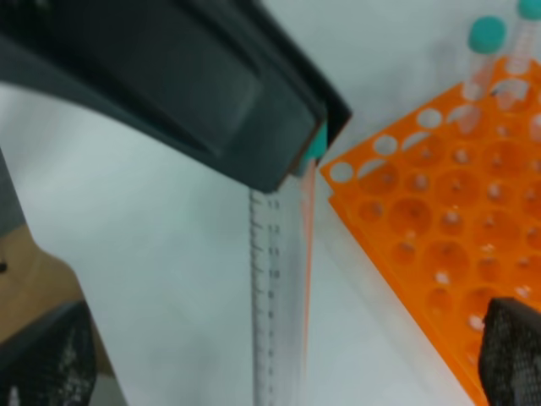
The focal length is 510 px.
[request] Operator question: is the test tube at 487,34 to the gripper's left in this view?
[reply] No
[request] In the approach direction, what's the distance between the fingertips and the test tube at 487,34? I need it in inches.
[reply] Roughly 9.0 inches
